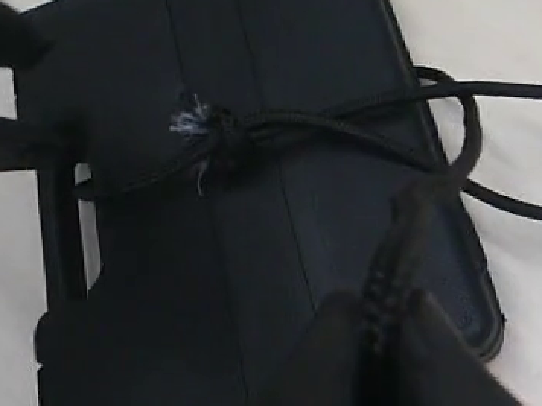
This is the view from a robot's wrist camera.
Q1. Camera-to-spot at [23, 321] range, in cm? Tell me briefly.
A1. Approximately 45.2 cm.

Q2. How far is the spot at [67, 268] from me, looking through this camera, in cm? Answer in a sentence.
A2. The spot at [67, 268] sits about 38.3 cm away.

Q3. Work out how far the spot at [416, 8] is from the camera's viewpoint. (in cm) Tell me briefly.
A3. About 44.3 cm.

Q4. what depth is the spot at [111, 362] at
(in cm) Answer in a sentence.
A4. The depth is 36.1 cm.

Q5. Estimate how far the spot at [23, 321] lies from the spot at [416, 8] in the physical scene. (in cm) Tell me briefly.
A5. Just about 29.3 cm.

